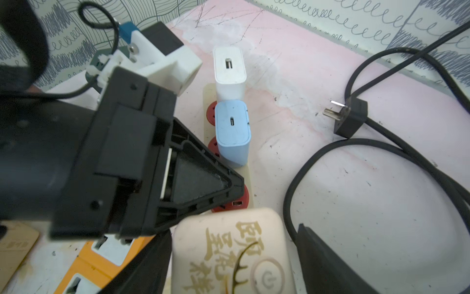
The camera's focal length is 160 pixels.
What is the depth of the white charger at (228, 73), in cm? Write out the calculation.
Actual size ≈ 3.0 cm
Opposite edges: (214, 74), (246, 72)
Apparent size = √((246 − 214)² + (74 − 72)²) = 32 px
Depth = focal length × actual size ÷ apparent size = 160 × 3.0 ÷ 32 = 15.0 cm
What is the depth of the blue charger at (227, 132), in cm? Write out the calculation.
Actual size ≈ 3.2 cm
Opposite edges: (216, 134), (250, 131)
Apparent size = √((250 − 216)² + (134 − 131)²) = 34 px
Depth = focal length × actual size ÷ apparent size = 160 × 3.2 ÷ 34 = 15.1 cm
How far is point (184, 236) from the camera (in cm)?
8.0
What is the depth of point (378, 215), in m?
0.162
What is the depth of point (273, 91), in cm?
24.7
